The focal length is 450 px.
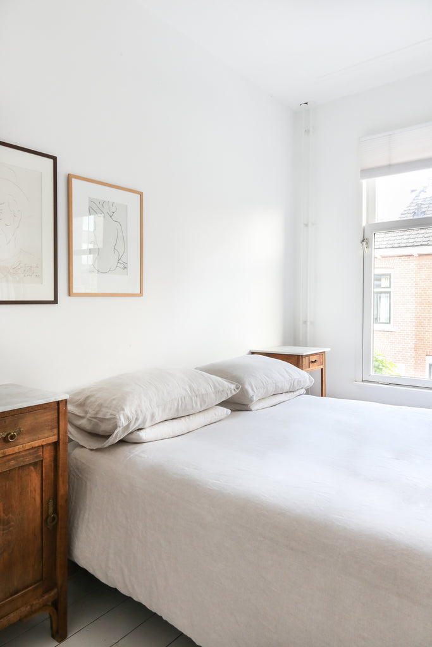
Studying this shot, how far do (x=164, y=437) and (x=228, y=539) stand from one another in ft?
1.99

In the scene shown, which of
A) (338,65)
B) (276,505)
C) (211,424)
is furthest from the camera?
(338,65)

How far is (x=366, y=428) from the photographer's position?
6.52ft

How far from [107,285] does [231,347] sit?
1111mm

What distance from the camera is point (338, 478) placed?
139 cm

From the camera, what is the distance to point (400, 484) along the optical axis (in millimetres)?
1349

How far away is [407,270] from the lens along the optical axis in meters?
3.20

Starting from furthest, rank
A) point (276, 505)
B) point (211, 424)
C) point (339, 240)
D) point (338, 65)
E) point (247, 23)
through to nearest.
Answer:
point (339, 240)
point (338, 65)
point (247, 23)
point (211, 424)
point (276, 505)

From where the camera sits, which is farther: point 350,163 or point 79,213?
point 350,163

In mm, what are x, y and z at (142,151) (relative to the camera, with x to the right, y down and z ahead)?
(-384, -899, 2355)

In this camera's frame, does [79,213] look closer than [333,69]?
Yes

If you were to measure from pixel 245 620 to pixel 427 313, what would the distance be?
253 centimetres

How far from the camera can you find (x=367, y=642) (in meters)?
0.99

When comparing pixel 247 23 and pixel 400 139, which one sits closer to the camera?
pixel 247 23

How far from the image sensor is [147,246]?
2.38 meters

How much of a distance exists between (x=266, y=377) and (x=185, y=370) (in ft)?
1.62

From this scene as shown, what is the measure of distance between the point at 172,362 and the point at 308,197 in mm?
1910

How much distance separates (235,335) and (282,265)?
0.82 meters

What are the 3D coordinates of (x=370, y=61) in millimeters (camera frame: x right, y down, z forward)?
(1004, -1698, 2914)

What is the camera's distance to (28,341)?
1.85 metres

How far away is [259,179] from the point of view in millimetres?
3268

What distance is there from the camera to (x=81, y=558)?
62.4 inches

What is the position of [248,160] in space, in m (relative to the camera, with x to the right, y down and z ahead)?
(0.23, -1.15, 3.16)
